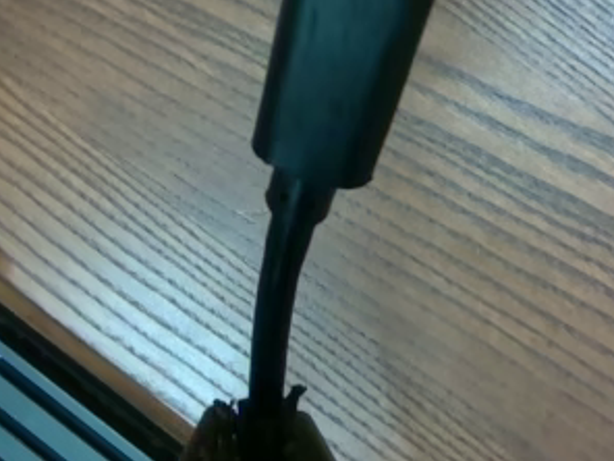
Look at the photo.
depth from camera for the spot at pixel (177, 173)
a: 26.5 cm b: 16.2 cm c: 9.9 cm
Answer:
a
What's the z-distance of the spot at pixel (119, 94) from the camera?
a: 16.3 cm b: 26.1 cm c: 41.9 cm
Answer:
b
Estimate how far from the lens the spot at pixel (13, 312) is.
a: 29.1 cm b: 122.5 cm c: 59.7 cm
Answer:
a
What's the distance to the spot at pixel (169, 104) from the camera position?
a: 12.8 cm b: 52.7 cm c: 25.9 cm
Answer:
c
